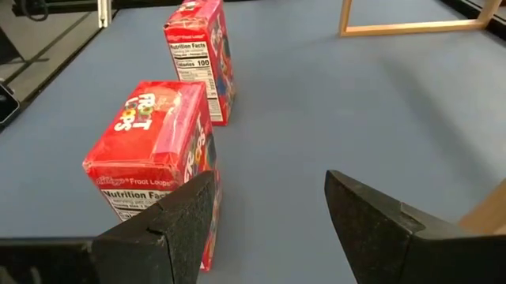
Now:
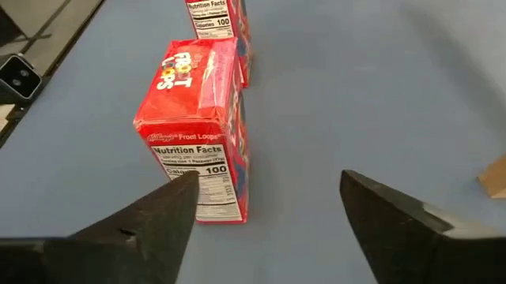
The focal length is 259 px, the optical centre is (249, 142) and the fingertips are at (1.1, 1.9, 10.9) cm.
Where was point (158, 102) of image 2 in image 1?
[112, 143]
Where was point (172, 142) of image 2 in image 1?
[123, 186]
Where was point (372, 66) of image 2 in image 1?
[349, 113]
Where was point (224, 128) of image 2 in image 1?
[176, 175]
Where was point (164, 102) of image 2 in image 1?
[118, 144]
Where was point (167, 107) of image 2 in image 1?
[120, 150]
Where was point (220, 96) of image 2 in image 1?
[178, 141]
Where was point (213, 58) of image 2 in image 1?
[177, 102]
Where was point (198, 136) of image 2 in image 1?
[150, 181]
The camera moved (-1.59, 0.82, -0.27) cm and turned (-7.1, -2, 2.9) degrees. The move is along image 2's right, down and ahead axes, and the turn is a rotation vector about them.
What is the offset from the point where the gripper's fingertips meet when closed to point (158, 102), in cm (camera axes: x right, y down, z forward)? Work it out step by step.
Match in image 1: (112, 143)
Lens distortion: small
Corrected for the turn = (112, 143) rotated by (7.1, 2, -2.9) degrees = (122, 118)
Disparity in x = 122 - 158 = -36 px
Pixels from centre = 122 - 249 = -127 px
Depth = (focal length * move right - pixels from centre * move ahead) / disparity = (259 * (-1.59) - (-127) * (-0.27)) / (-36) = (-411.81 - 34.29) / (-36) = -446.1 / (-36) = 12.4 cm
Right of the camera = (x - centre x) * depth / focal length = (158 - 249) * 12.4 / 259 = -4.4 cm
Down from the camera = (y - centre y) * depth / focal length = (102 - 142) * 12.4 / 259 = -1.9 cm
Offset = (right, down, depth) - fingertips = (-4.4, -1.9, 12.4) - (1.1, 1.9, 10.9) = (-5.5, -3.8, 1.5) cm
Between the fingers? no
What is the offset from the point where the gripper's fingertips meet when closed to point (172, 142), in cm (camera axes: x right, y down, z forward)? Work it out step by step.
Match in image 1: (123, 186)
Lens distortion: small
Corrected for the turn = (123, 186) rotated by (7.1, 2, -2.9) degrees = (137, 159)
Disparity in x = 137 - 172 = -35 px
Pixels from centre = 137 - 249 = -112 px
Depth = (focal length * move right - pixels from centre * move ahead) / disparity = (259 * (-1.59) - (-112) * (-0.27)) / (-35) = (-411.81 - 30.24) / (-35) = -442.05 / (-35) = 12.6 cm
Right of the camera = (x - centre x) * depth / focal length = (172 - 249) * 12.6 / 259 = -3.7 cm
Down from the camera = (y - centre y) * depth / focal length = (142 - 142) * 12.6 / 259 = 0.0 cm
Offset = (right, down, depth) - fingertips = (-3.7, 0.0, 12.6) - (1.1, 1.9, 10.9) = (-4.8, -1.9, 1.7) cm
Between the fingers? no
